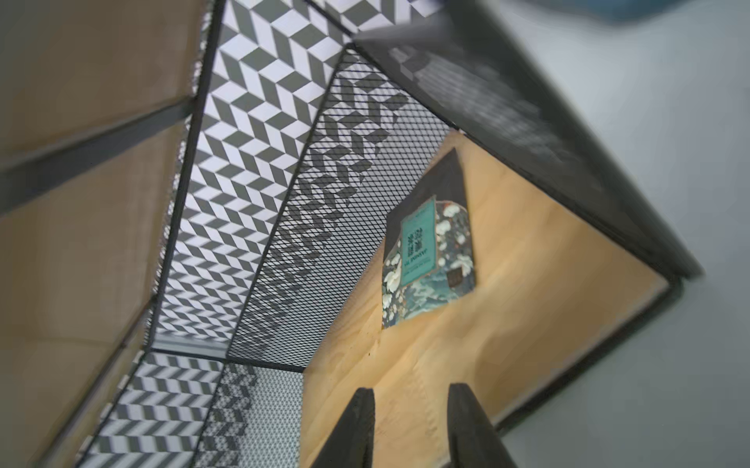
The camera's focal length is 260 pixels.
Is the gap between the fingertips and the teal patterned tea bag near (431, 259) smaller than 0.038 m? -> no
